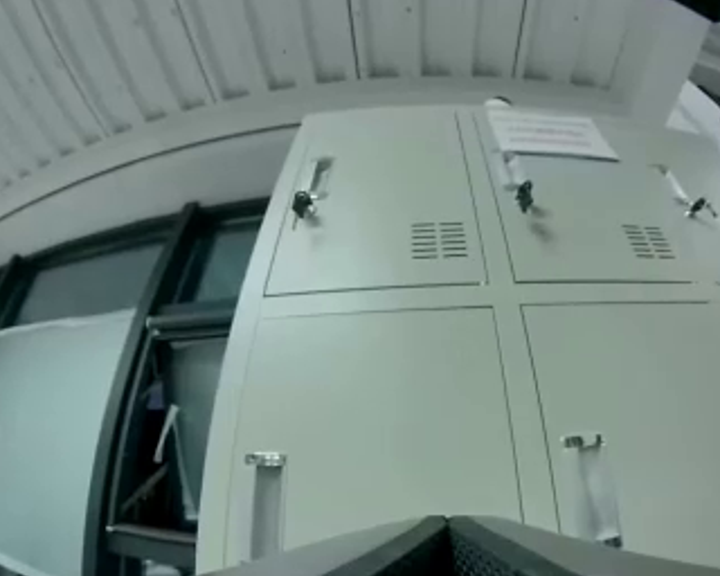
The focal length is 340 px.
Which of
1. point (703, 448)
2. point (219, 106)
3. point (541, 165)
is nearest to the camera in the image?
point (703, 448)

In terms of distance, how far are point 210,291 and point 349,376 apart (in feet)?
5.18

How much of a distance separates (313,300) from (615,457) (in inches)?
13.74

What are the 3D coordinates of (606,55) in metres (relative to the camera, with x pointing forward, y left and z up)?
(1.224, -1.065, 1.166)

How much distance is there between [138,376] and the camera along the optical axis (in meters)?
1.30

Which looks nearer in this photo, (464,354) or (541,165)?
(464,354)

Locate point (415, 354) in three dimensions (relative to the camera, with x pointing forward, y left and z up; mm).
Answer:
(325, -53, -65)

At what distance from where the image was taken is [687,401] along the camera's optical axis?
231 mm

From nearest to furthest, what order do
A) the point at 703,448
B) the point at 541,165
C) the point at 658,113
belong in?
the point at 703,448, the point at 541,165, the point at 658,113

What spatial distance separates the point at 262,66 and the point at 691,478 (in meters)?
2.01

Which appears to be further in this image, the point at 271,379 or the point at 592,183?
the point at 592,183

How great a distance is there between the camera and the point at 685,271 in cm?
32.3

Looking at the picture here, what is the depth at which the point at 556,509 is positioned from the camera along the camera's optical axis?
0.689ft

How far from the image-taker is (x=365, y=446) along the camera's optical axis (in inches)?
10.99

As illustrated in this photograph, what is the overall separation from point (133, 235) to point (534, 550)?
2410mm

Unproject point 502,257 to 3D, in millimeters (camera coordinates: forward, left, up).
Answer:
(381, -166, 40)

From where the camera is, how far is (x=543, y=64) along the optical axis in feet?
4.45

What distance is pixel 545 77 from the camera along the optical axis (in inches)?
55.21

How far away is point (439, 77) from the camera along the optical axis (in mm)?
1512

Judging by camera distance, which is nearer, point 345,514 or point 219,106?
point 345,514

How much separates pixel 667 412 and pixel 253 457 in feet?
1.33

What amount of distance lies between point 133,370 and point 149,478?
1.451 ft

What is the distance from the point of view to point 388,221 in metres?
0.45
